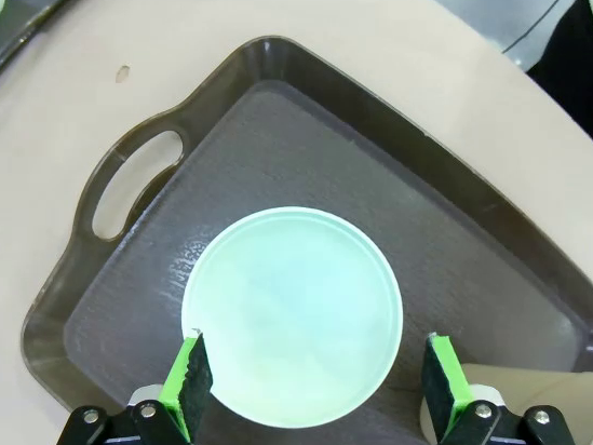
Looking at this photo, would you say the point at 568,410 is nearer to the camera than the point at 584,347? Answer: yep
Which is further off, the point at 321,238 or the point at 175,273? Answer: point at 175,273
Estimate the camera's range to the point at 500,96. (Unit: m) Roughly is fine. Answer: 0.29
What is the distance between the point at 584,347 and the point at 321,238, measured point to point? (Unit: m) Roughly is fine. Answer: 0.26
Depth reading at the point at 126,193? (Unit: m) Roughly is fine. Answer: 0.25
